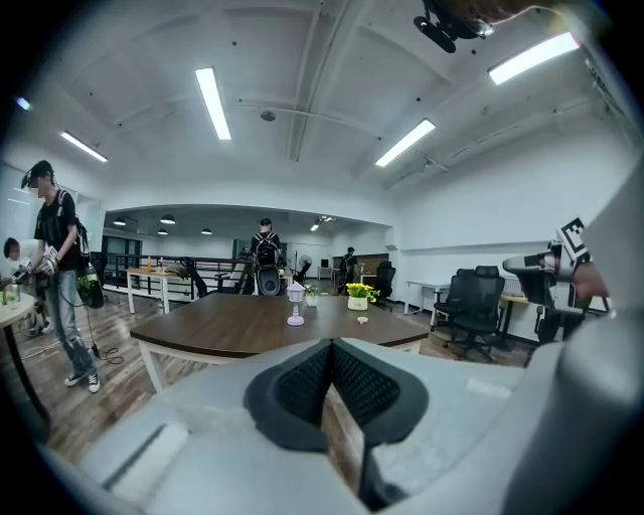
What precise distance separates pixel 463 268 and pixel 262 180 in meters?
4.351

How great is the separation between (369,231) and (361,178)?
1905 mm

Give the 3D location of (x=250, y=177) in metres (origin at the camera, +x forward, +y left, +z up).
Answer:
(2.808, 1.620, 1.795)

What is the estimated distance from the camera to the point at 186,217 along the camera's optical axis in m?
3.693

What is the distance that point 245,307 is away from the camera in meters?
0.801

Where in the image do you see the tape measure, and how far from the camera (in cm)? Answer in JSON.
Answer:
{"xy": [362, 320], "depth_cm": 68.3}

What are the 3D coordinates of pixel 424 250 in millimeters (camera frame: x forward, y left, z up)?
(3062, -2219, 227)

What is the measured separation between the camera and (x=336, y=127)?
215.7 centimetres

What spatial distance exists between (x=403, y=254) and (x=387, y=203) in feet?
4.620

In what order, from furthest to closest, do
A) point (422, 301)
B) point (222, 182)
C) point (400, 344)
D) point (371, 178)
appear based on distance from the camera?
1. point (371, 178)
2. point (422, 301)
3. point (222, 182)
4. point (400, 344)

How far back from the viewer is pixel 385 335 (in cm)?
53.4

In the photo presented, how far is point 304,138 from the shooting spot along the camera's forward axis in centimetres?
246.0

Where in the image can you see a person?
(59,273)

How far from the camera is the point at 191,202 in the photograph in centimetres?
247.1

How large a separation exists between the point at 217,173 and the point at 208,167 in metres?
0.286

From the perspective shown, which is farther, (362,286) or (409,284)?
(409,284)

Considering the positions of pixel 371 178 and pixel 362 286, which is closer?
pixel 362 286

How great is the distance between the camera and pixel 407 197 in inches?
132.30

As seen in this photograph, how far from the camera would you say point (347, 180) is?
11.190ft
